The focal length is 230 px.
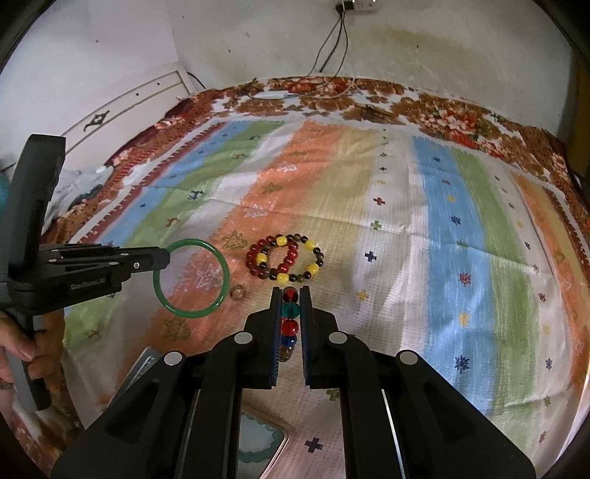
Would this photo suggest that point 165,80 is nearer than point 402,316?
No

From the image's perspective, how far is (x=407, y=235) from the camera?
0.981 feet

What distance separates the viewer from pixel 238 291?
10.67 inches

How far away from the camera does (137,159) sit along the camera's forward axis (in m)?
0.60

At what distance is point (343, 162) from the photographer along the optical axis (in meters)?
0.45

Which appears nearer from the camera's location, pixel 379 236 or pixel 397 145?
pixel 379 236

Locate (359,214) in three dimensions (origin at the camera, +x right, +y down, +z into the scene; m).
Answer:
(0.100, -0.042, 0.337)

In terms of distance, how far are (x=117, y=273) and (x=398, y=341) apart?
0.26m

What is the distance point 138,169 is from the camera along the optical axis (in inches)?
21.79

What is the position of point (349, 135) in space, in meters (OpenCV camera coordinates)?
(0.144, -0.279, 0.536)

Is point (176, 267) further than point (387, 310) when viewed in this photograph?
Yes

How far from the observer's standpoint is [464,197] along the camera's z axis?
13.74 inches

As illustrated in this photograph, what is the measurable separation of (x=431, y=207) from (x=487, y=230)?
120 mm

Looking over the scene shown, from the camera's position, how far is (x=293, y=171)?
0.44 metres

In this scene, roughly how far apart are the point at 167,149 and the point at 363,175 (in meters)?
0.62

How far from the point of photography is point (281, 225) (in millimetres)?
342

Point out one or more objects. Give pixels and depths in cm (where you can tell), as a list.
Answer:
- white panelled headboard [147, 96]: 77.6 cm
- socket [356, 4]
- bed [460, 235]: 28.9 cm
- brown floral sheet [435, 110]: 61.1 cm

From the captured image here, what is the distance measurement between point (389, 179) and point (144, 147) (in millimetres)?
811
